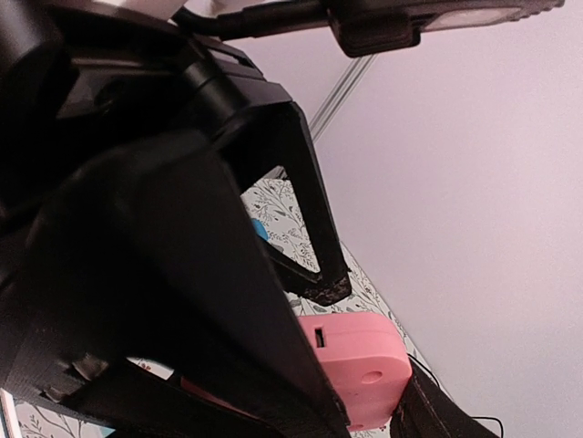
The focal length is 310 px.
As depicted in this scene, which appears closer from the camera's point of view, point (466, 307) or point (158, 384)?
point (158, 384)

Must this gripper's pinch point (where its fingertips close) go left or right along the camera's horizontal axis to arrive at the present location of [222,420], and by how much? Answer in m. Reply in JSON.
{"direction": "left", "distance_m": 0.016}

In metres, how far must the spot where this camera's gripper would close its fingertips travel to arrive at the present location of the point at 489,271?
0.571

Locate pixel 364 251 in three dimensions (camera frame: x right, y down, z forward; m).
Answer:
(0.171, 0.081, 0.723)

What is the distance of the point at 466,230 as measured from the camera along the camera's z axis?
551 mm

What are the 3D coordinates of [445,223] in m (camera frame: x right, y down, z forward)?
(0.313, 0.012, 0.584)

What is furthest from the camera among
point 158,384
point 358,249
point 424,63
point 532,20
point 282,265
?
point 358,249

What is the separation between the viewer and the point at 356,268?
72.0 cm

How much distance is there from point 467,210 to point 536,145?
0.626ft

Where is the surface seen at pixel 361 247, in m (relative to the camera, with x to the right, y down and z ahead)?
(0.163, 0.073, 0.730)

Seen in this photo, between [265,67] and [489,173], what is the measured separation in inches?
19.77

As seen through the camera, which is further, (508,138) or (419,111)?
(419,111)

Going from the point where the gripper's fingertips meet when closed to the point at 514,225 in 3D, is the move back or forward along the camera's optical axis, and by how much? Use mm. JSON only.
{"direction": "forward", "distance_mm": 389}

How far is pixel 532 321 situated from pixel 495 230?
7.72 inches

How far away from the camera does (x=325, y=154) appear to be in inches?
31.53

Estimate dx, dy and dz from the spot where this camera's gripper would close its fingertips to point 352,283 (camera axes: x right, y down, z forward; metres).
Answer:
(0.131, 0.093, 0.574)

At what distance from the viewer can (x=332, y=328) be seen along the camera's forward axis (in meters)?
0.077

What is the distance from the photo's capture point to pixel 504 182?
495mm

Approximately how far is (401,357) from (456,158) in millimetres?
599

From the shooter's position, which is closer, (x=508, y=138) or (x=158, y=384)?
(x=158, y=384)

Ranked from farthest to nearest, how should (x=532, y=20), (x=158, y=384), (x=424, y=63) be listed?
1. (x=424, y=63)
2. (x=532, y=20)
3. (x=158, y=384)

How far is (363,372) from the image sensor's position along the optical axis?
6.9 cm

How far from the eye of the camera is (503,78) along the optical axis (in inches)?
18.71

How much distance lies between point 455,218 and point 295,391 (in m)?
0.625

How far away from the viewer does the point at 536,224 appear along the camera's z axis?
0.449 m

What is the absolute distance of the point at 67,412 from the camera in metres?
0.042

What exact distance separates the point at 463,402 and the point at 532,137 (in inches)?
22.32
